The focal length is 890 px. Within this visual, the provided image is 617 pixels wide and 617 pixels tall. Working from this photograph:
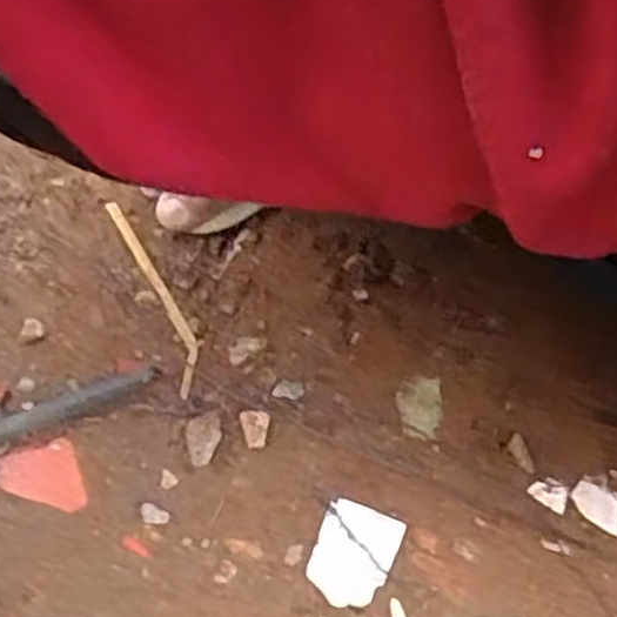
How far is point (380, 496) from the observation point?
569mm

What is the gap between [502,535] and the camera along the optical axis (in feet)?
1.840

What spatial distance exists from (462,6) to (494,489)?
41.9cm

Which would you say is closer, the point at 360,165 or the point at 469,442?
the point at 360,165

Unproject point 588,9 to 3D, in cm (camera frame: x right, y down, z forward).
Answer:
(6.0, -6.4, 18.7)

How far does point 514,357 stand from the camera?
59.0 cm

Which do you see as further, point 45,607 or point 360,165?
point 45,607

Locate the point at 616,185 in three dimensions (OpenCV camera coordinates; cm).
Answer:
(7.9, -3.2, 22.4)

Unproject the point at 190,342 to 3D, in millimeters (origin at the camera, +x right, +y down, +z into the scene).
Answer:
(-77, 22, 595)

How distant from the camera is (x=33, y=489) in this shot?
57.6cm

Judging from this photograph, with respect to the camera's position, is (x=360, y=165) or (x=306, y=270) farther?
(x=306, y=270)

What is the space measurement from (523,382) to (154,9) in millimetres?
428

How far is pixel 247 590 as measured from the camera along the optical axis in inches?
21.98

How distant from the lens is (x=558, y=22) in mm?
193

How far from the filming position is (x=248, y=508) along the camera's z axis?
56.9 cm

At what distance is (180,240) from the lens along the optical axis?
61.5cm

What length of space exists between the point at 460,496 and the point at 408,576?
5.9cm

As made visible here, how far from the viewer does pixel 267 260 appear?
1.994 feet

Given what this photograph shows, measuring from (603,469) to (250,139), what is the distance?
0.406 m

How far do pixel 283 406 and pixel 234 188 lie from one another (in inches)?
12.77

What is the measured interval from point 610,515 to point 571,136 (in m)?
0.406
